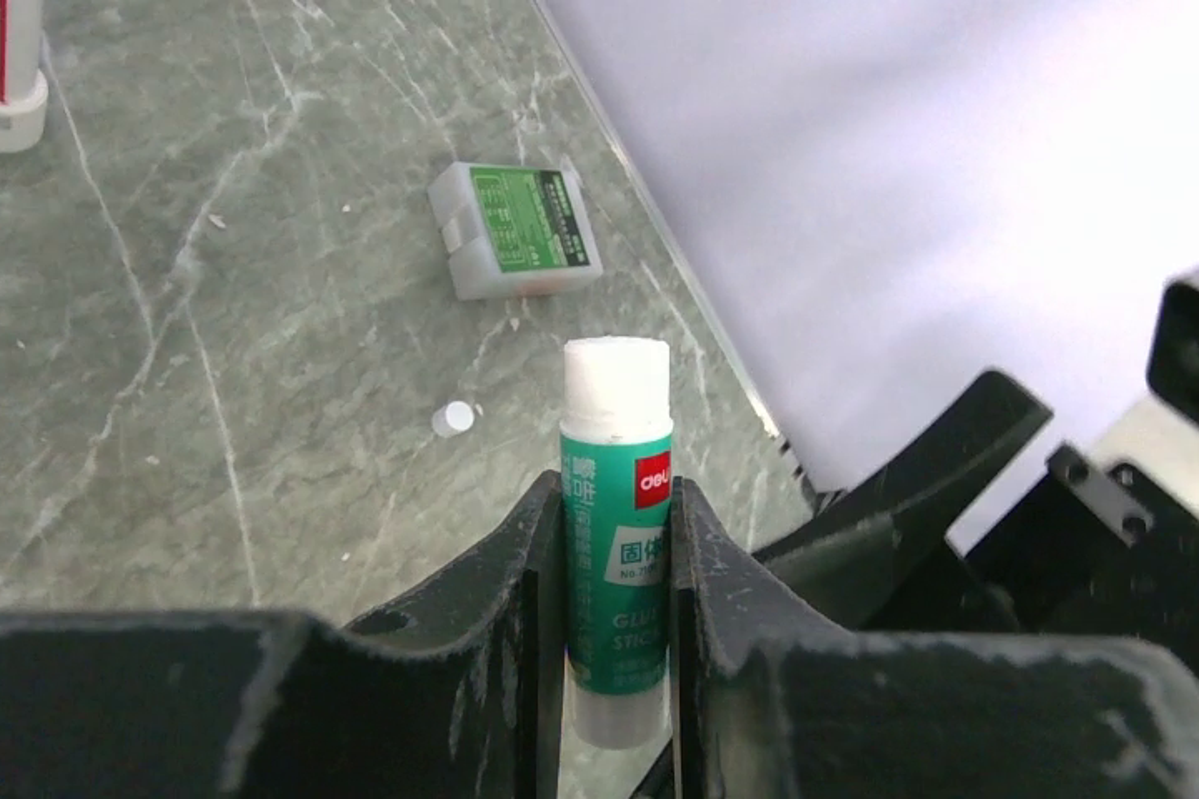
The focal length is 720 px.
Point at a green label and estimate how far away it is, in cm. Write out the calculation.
Position in the image: (523, 195)
Edges: (514, 168), (546, 268)
Apparent span = sqrt((546 - 514)^2 + (268 - 168)^2) = 105 px
Actual span: about 7.5 cm
Distance from the camera = focal length * actual span / apparent span = 720 * 7.5 / 105 = 51.4 cm
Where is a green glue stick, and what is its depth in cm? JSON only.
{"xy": [615, 425], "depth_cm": 11.4}
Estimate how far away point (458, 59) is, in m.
0.552
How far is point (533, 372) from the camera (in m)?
0.529
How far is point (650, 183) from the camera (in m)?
0.702
